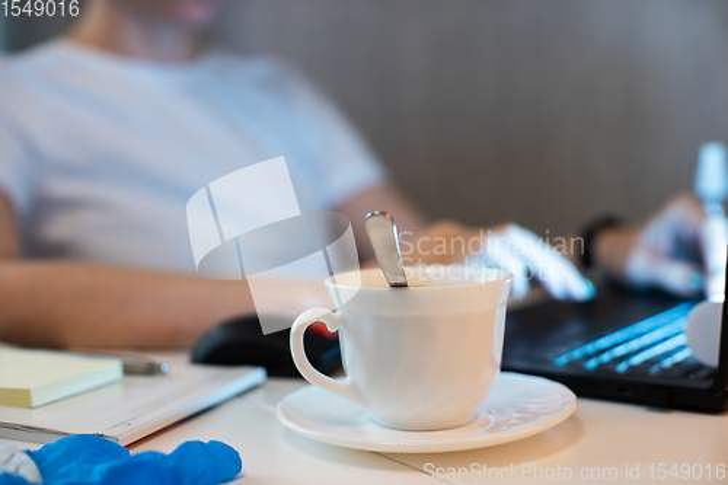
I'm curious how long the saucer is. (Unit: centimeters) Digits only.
16.5
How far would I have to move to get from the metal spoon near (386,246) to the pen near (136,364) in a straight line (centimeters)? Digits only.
25.0
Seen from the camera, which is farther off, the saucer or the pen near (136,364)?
pen
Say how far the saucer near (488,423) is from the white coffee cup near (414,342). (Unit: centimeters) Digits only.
6.3
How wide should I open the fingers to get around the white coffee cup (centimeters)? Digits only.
8.6
